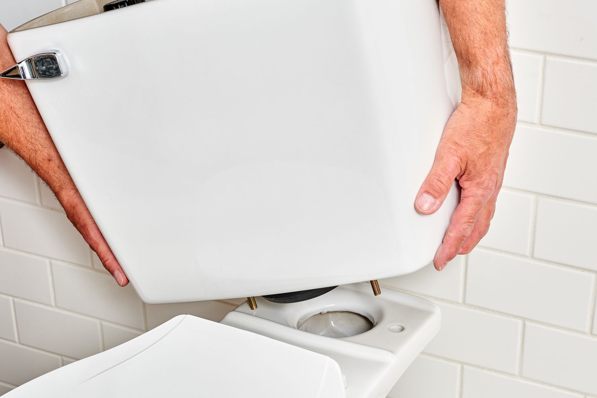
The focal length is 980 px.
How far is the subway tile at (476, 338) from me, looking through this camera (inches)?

Approximately 47.4 inches.

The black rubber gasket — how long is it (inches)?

Approximately 3.2 inches.

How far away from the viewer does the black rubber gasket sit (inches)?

Approximately 41.4 inches.

